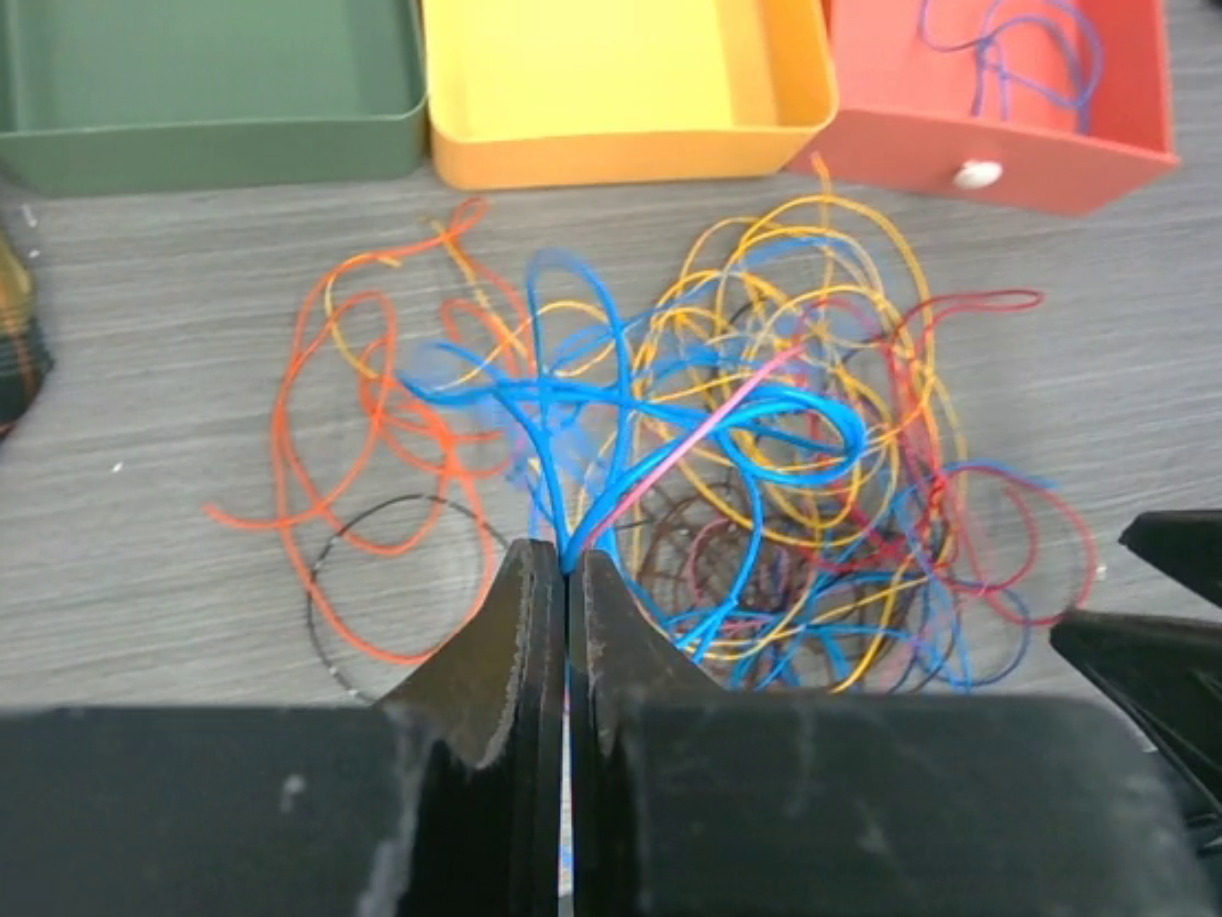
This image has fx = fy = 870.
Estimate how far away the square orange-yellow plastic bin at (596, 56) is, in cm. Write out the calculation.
Physical span ≈ 18.8 cm
Opposite edges: (426, 60), (824, 42)
Apparent span = √((824 − 426)² + (60 − 42)²) = 398 px
Depth = focal length × physical span ÷ apparent span = 870 × 18.8 ÷ 398 = 41.1 cm
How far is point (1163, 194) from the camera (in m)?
0.50
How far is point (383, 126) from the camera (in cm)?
35.6
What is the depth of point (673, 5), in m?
0.44
